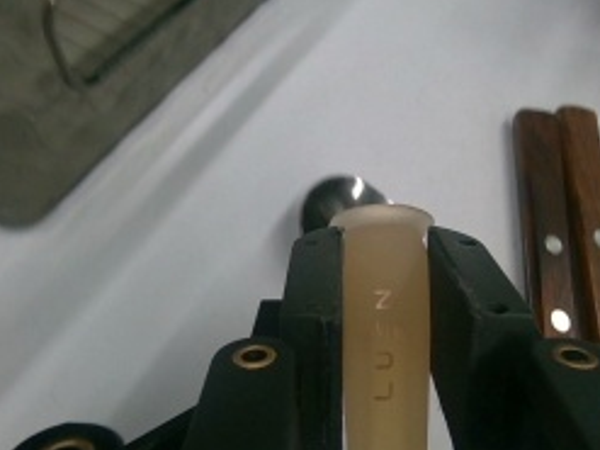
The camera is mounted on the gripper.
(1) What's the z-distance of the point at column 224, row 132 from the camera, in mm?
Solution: 191
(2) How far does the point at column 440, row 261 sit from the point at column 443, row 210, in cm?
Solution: 10.5
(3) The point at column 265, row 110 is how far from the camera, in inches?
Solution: 7.8
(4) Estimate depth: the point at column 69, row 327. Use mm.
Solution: 151
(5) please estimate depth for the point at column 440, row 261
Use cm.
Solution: 8.3
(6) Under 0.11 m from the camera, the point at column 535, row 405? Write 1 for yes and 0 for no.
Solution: 1
